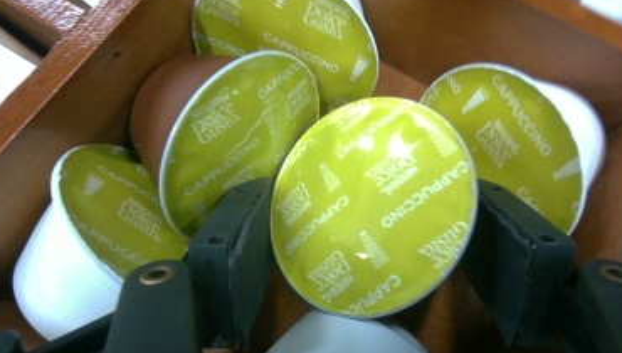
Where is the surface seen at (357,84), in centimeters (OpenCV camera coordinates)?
(1.3, -2.6, 10.5)

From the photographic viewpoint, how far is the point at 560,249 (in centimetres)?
5.9

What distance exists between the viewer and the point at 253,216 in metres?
0.074

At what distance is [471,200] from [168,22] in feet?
0.273

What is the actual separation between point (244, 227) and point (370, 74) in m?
0.057

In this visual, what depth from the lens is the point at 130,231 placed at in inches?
3.12

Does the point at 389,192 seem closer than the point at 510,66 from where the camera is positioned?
Yes

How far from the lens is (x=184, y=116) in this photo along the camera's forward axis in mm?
78

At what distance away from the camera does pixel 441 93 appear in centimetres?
10.0

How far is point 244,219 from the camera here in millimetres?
72

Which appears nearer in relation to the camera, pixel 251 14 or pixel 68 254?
pixel 68 254

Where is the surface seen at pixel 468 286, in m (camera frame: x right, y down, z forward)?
(0.051, 0.036, 0.114)

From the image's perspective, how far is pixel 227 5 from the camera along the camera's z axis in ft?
0.310

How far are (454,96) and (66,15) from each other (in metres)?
0.094

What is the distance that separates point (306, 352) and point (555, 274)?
5.0 cm

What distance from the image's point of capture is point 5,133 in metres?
0.074
